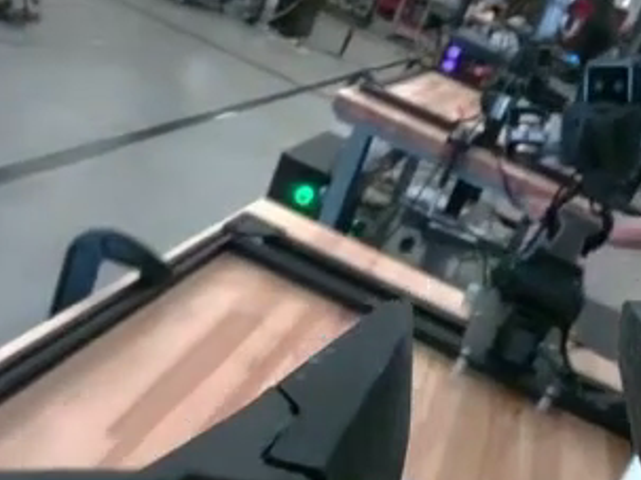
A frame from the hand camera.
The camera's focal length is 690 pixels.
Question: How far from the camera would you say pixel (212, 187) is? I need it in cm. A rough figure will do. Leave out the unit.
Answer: 298

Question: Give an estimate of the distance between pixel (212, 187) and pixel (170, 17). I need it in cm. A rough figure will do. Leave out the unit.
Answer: 258

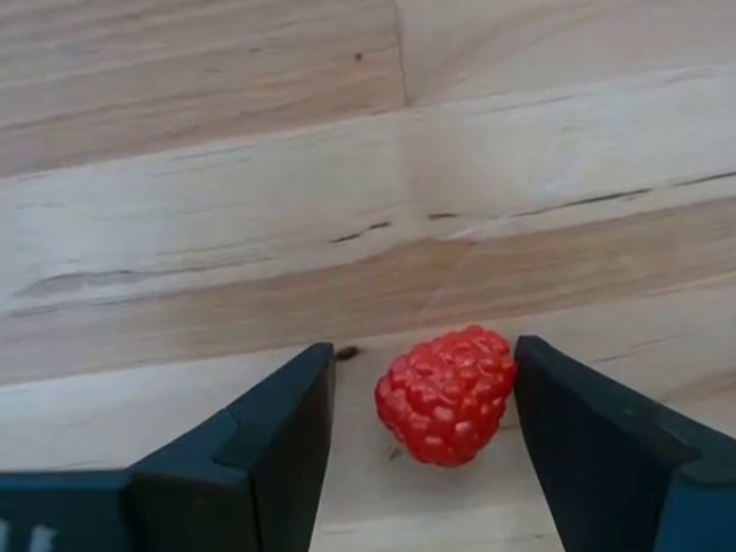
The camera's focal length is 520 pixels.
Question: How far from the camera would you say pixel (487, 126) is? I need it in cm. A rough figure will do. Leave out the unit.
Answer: 10

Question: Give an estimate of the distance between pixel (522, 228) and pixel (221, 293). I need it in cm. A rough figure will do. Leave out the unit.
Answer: 6

